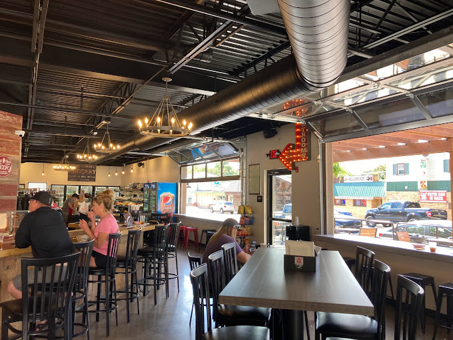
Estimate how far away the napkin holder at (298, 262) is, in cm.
294.3
